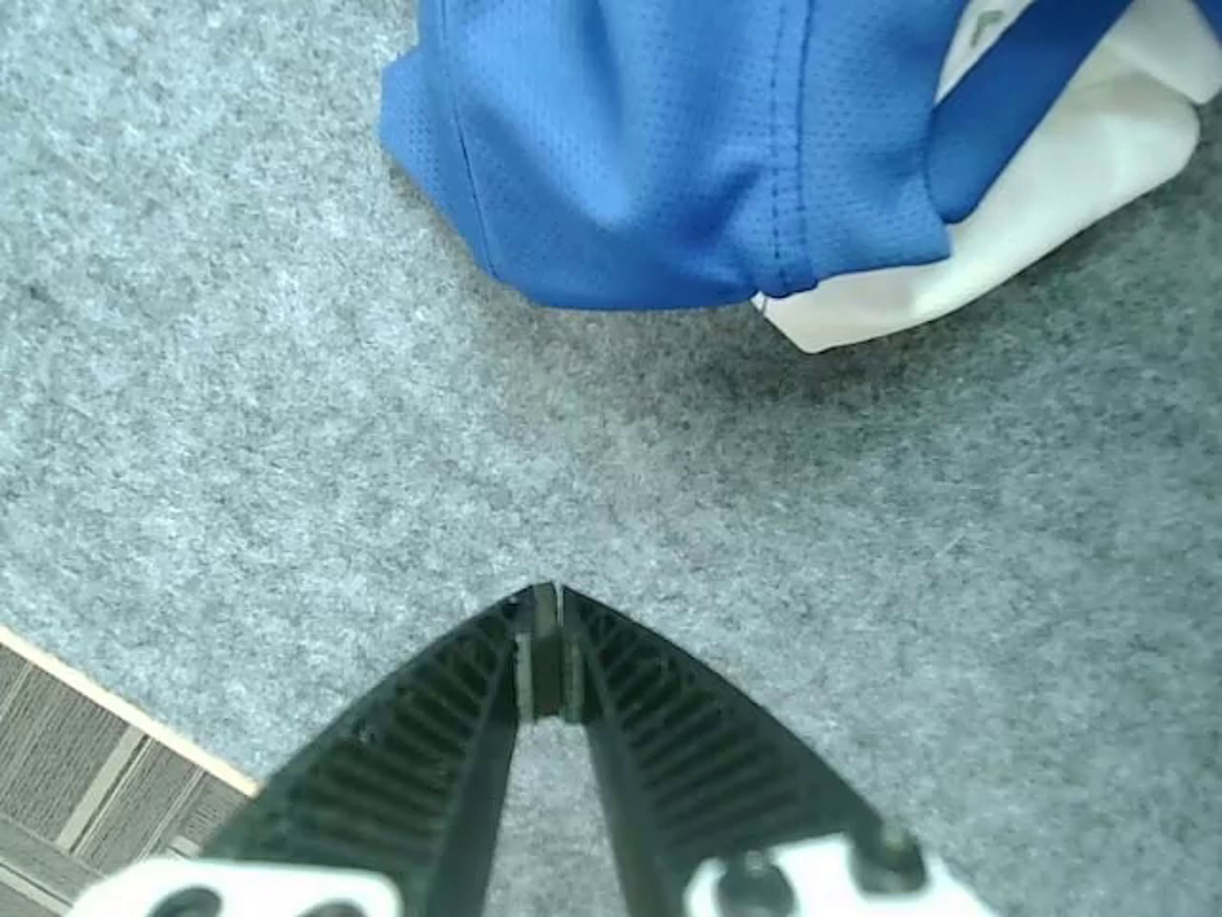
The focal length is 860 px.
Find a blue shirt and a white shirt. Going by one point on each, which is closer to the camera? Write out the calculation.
Blue shirt: pixel (688, 134), depth ≈ 11.8 cm
White shirt: pixel (1072, 172), depth ≈ 14.1 cm
Depths: 11.8 < 14.1
Closer: blue shirt
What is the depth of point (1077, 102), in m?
0.137
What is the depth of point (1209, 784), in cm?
19.6
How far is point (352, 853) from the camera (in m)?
0.080
